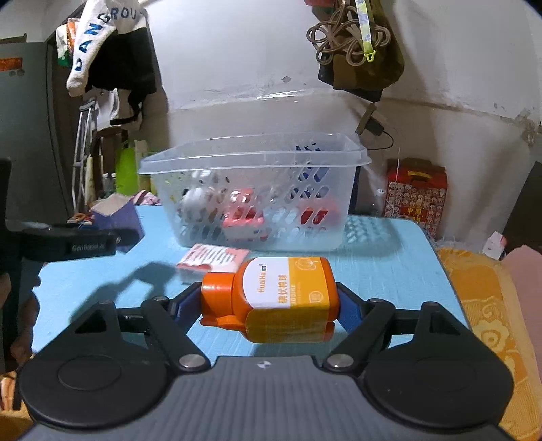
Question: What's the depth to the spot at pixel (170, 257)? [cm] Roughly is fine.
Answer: roughly 31 cm

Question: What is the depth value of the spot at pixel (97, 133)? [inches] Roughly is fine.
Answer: roughly 49 in

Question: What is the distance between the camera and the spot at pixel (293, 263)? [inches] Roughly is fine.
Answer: roughly 5 in

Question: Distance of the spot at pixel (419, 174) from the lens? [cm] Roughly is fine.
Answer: roughly 83 cm

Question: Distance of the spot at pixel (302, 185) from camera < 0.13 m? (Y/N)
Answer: N

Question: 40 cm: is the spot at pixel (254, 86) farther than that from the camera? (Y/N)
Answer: Y

